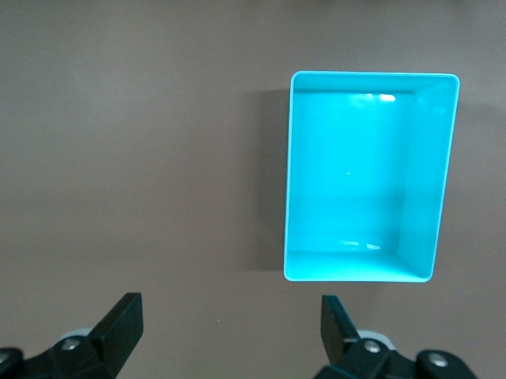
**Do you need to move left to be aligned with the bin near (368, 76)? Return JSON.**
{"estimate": false}

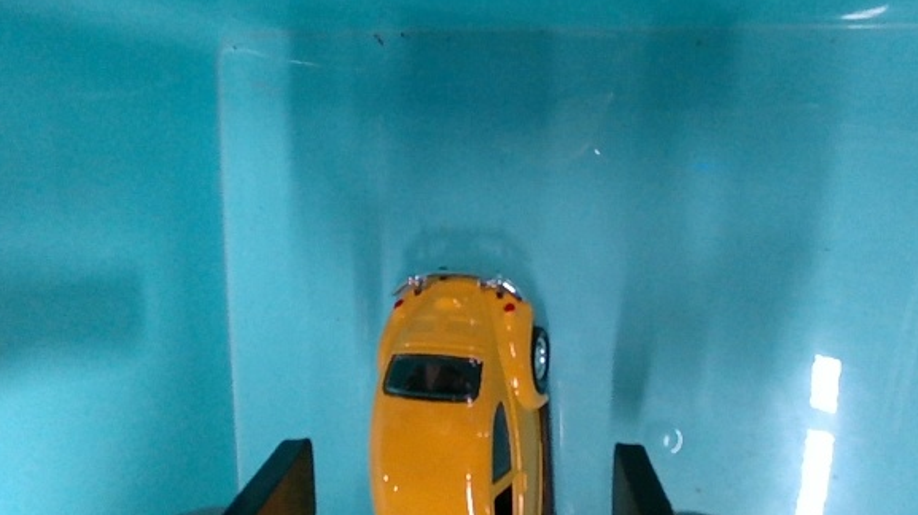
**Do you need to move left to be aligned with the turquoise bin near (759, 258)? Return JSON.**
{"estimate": false}

